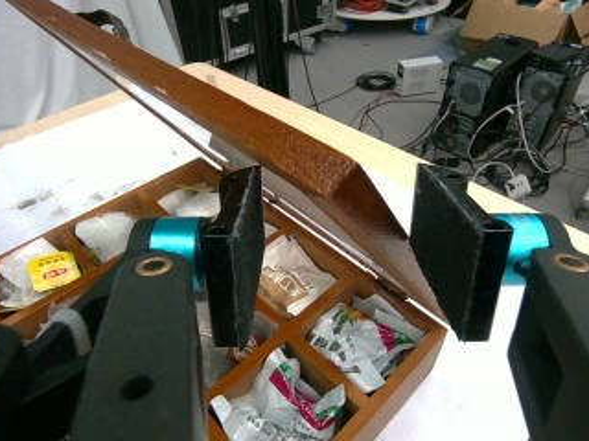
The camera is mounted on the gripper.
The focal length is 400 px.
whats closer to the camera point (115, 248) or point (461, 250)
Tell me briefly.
Point (461, 250) is closer.
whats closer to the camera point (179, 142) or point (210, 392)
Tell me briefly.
Point (210, 392) is closer.
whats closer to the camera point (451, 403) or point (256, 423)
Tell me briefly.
Point (256, 423) is closer.
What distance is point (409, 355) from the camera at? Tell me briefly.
Estimated at 21.6 cm.
